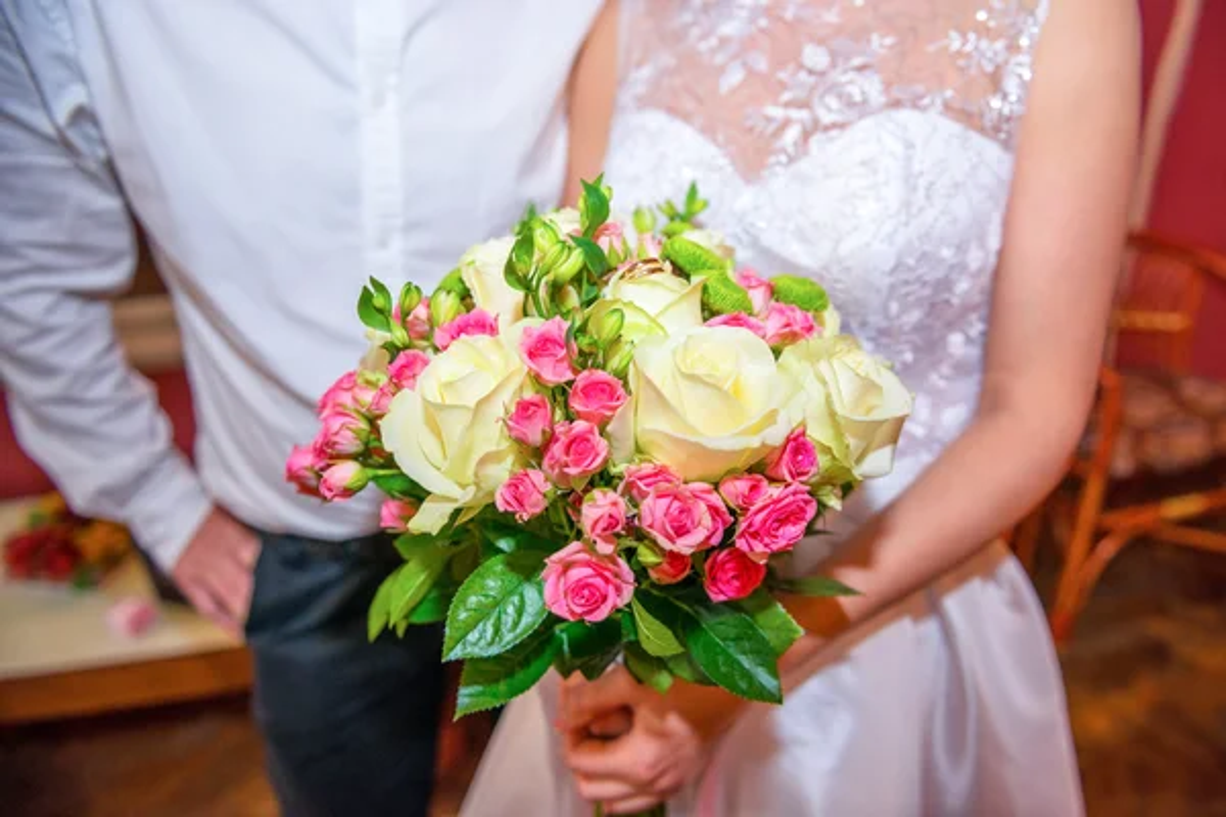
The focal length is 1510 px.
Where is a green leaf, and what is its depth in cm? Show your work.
Location: (730, 650)
Edges: (656, 597), (781, 701)
Span in the image = √((781 − 656)² + (701 − 597)²) = 163 px
Real span ≈ 7.4 cm
Distance = focal length × real span ÷ span in the image = 1510 × 7.4 ÷ 163 = 68.6 cm
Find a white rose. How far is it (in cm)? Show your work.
Location: (458, 427)
Edges: (423, 532), (485, 335)
Span in the image = √((485 − 423)² + (532 − 335)²) = 207 px
Real span ≈ 8.7 cm
Distance = focal length × real span ÷ span in the image = 1510 × 8.7 ÷ 207 = 63.5 cm
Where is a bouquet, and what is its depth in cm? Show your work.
Location: (605, 450)
Edges: (293, 481), (906, 413)
Span in the image = √((906 − 293)² + (481 − 413)²) = 617 px
Real span ≈ 26.9 cm
Distance = focal length × real span ÷ span in the image = 1510 × 26.9 ÷ 617 = 65.8 cm
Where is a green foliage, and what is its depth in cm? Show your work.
Location: (495, 607)
Edges: (448, 660), (540, 556)
Span in the image = √((540 − 448)² + (660 − 556)²) = 139 px
Real span ≈ 6.1 cm
Distance = focal length × real span ÷ span in the image = 1510 × 6.1 ÷ 139 = 66.3 cm
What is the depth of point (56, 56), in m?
0.893
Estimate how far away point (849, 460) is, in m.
0.660
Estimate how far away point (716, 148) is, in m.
0.886
